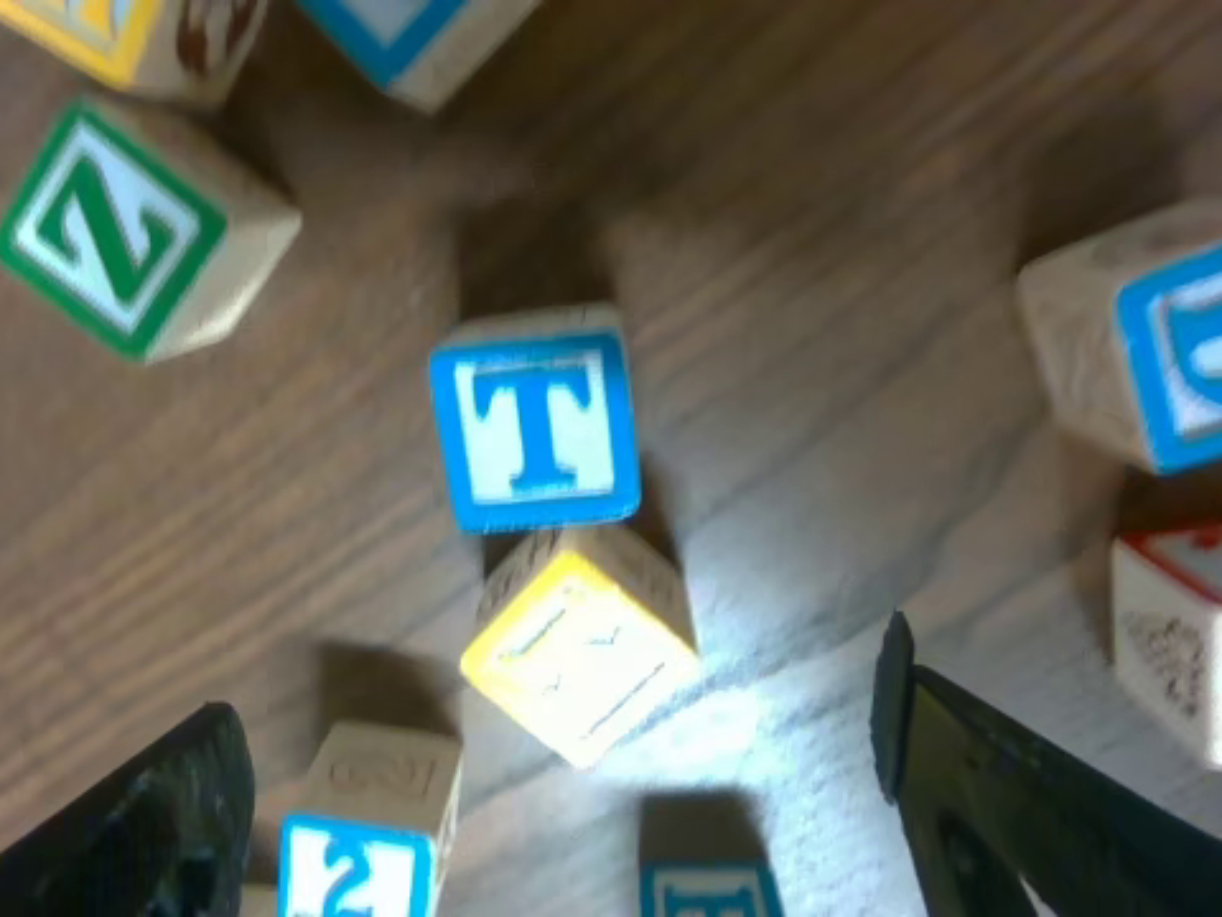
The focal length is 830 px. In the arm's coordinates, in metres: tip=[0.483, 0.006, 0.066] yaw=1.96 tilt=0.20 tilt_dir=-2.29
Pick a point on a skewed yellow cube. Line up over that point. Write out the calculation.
Skewed yellow cube: pixel (579, 645)
Going straight down, the gripper lands at: (568, 601)
Offset right in the image ≈ 0.002 m
Offset up in the image ≈ -0.008 m
Image right, in the arm's axes = (cos(yaw), sin(yaw)) = (cos(1.96), sin(1.96)) = (-0.379, 0.925)
Image up, in the arm's axes = (-sin(yaw), cos(yaw)) = (-0.925, -0.379)
Move = offset right · image right + offset up · image up = 0.002 · (-0.379, 0.925) + (-0.008) · (-0.925, -0.379) = (0.007, 0.005) m
Target = tip + move = (0.483, 0.006) + (0.007, 0.005) = (0.490, 0.011) m
Length of the move = √(0.007² + 0.005²) = 0.009 m
Lined up already (within 0.02 m)? 0.009 < 0.02, so yes
